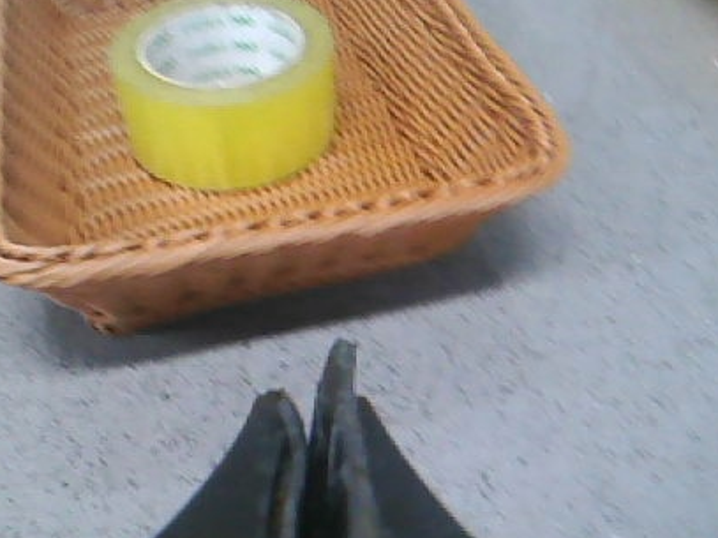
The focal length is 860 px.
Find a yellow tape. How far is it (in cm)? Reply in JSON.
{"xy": [223, 71], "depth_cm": 48.2}
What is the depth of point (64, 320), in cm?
38.1
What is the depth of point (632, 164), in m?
0.445
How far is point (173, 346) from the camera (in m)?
0.367
